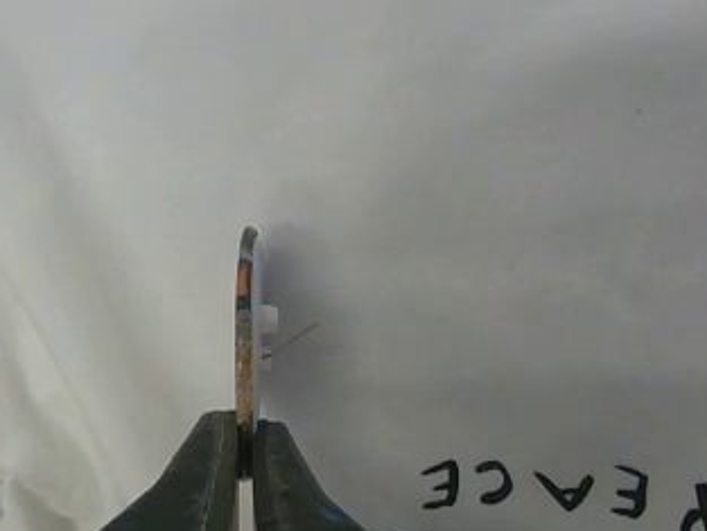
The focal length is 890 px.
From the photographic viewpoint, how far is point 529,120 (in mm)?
144

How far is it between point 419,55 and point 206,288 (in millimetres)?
63

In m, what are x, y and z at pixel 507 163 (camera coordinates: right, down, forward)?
(0.024, -0.016, 0.147)

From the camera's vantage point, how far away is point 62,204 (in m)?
0.19

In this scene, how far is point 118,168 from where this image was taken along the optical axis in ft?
0.60

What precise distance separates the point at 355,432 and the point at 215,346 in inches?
1.36

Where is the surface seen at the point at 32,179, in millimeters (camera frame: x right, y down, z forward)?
(-72, -19, 195)

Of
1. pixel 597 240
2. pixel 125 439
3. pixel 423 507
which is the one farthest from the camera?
pixel 125 439

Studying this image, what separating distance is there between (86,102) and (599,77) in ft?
0.34

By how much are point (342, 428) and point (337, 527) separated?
0.249ft

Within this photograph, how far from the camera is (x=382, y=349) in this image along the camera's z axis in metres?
0.16

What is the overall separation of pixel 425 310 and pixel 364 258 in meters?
0.01

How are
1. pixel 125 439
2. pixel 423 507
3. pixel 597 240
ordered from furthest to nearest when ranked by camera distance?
pixel 125 439
pixel 423 507
pixel 597 240

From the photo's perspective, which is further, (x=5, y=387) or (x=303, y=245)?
(x=5, y=387)

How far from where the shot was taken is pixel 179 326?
184 mm

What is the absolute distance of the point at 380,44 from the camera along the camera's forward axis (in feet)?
0.50

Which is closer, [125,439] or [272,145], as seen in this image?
[272,145]

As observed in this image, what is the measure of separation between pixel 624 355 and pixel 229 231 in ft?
0.25

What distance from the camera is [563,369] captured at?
5.86 inches

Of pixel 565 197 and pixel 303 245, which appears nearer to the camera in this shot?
pixel 565 197

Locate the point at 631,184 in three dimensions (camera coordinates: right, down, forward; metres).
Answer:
(0.041, -0.012, 0.139)

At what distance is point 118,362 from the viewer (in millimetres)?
194

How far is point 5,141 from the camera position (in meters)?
0.20
